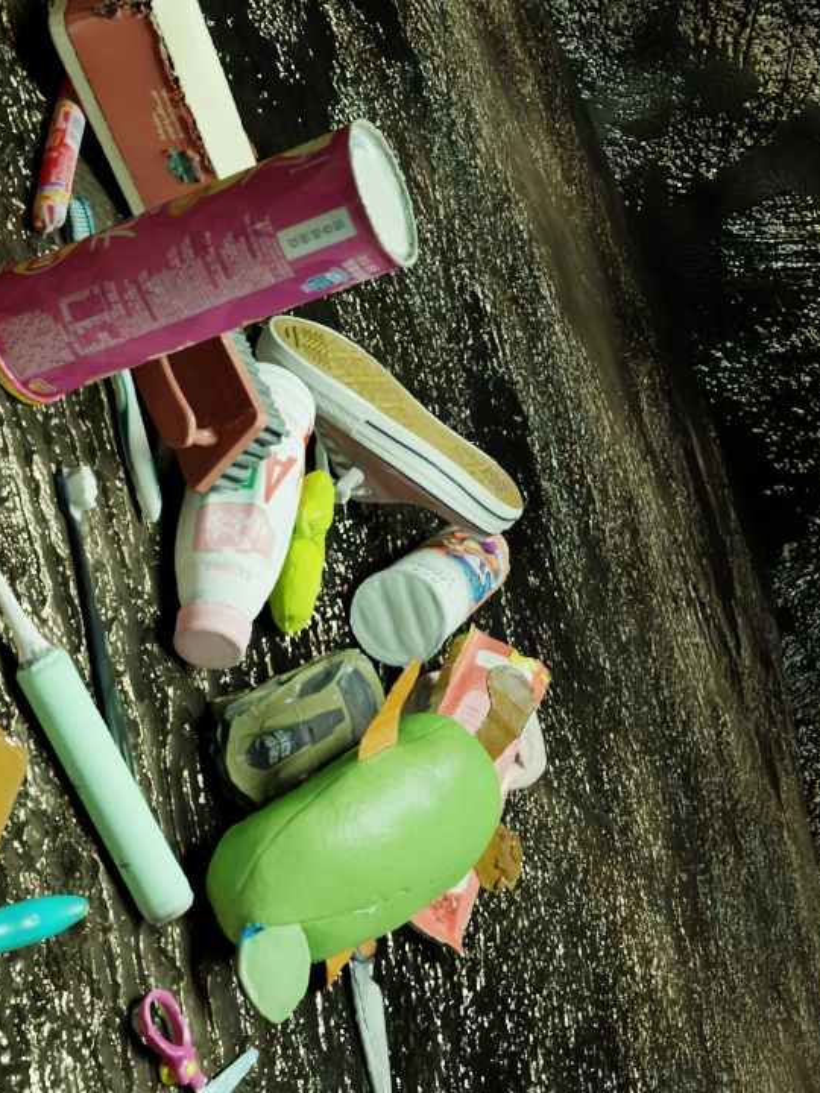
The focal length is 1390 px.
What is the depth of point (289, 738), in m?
0.795
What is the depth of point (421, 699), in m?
1.093
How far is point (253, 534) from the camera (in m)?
0.780
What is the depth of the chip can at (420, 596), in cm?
107.4
